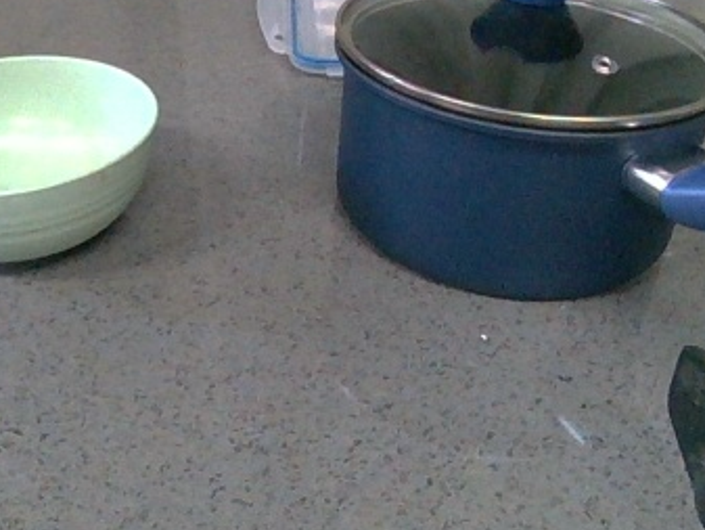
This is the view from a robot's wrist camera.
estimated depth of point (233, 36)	57.4 centimeters
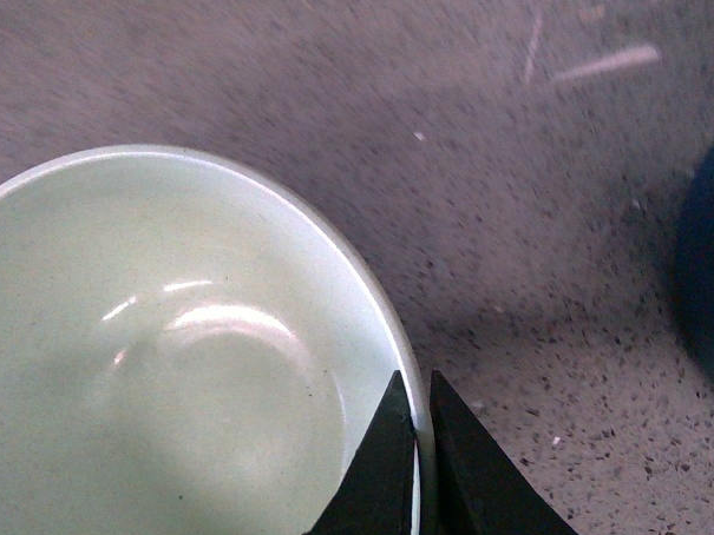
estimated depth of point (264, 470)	13.8 centimeters
